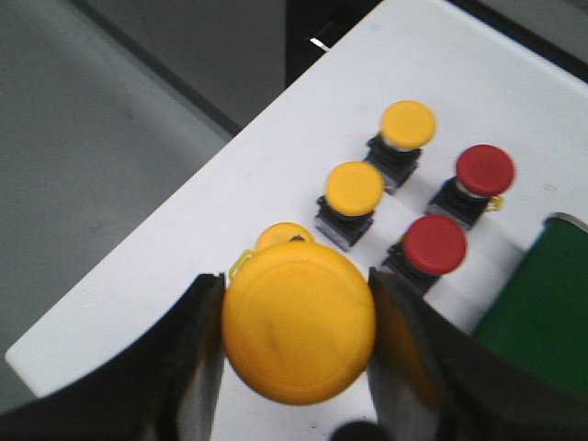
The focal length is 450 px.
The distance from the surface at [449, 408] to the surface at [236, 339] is 5.2 cm.
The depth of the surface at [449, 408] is 7.0 cm.
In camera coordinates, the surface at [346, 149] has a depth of 38.7 cm.
